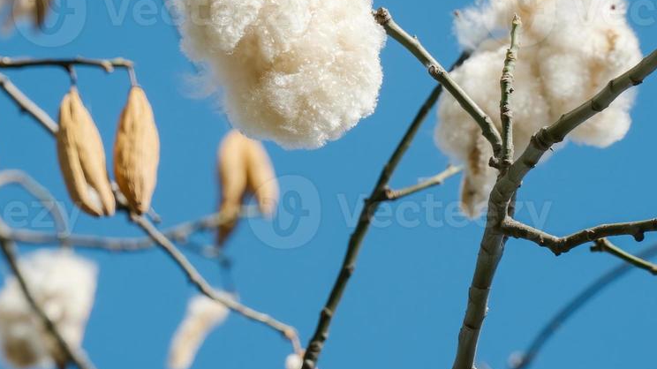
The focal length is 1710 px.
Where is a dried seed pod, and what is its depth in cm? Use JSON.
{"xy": [83, 157], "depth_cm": 118.5}
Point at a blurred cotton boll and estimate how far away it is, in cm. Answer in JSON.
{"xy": [547, 56], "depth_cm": 118.3}
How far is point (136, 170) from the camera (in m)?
1.185
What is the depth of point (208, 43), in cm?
105.7
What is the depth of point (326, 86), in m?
1.057
